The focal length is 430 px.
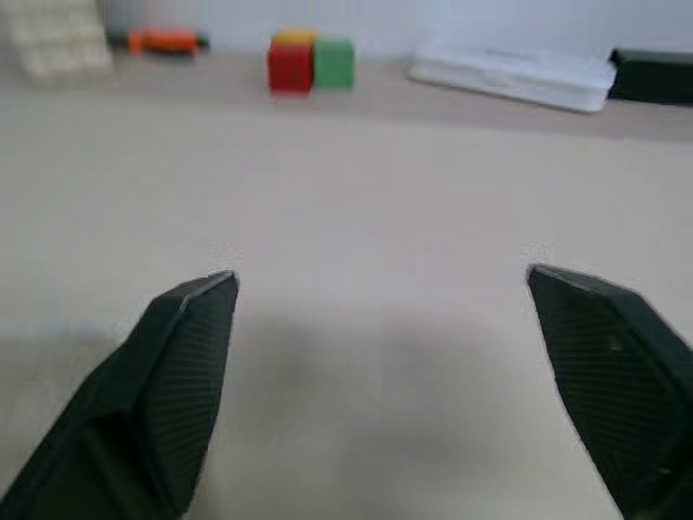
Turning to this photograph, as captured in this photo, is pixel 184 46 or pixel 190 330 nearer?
pixel 190 330

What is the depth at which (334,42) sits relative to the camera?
1.366 feet

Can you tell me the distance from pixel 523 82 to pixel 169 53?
1.323ft

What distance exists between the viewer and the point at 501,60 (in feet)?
1.39

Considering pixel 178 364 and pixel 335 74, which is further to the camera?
pixel 335 74

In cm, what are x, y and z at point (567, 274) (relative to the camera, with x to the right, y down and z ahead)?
(4.7, 0.3, 8.8)

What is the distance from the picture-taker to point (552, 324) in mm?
90

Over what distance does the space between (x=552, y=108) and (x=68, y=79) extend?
0.47 metres

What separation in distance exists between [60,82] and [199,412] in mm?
465

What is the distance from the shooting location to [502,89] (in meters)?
0.43

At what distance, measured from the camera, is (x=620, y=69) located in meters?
0.42

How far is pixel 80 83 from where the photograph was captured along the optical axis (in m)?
0.41

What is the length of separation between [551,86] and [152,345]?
0.45m

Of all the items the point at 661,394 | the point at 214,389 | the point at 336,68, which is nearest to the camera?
the point at 661,394

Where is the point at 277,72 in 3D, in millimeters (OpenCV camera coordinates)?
(-60, -178, 406)

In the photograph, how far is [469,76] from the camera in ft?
1.42

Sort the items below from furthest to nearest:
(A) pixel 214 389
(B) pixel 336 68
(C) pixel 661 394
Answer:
(B) pixel 336 68, (A) pixel 214 389, (C) pixel 661 394

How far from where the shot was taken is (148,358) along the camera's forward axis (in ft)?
0.20

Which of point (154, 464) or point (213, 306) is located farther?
point (213, 306)

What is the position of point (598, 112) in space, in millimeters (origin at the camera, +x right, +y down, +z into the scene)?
(241, -137, 397)

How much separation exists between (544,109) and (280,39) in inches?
10.24

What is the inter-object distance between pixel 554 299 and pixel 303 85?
0.38 meters

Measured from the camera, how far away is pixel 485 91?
1.421 ft
